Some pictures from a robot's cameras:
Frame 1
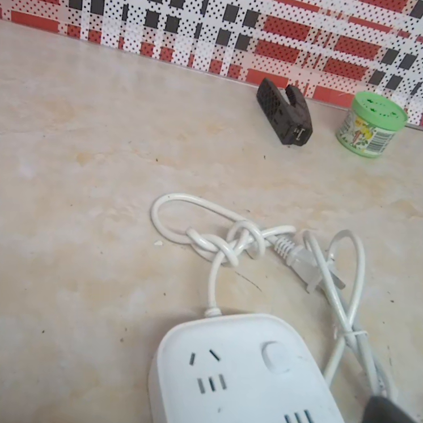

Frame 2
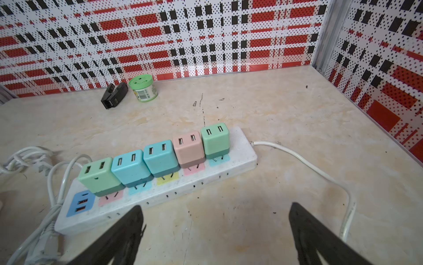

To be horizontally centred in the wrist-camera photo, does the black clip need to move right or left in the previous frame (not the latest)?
Left.

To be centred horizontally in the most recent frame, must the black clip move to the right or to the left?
Right.

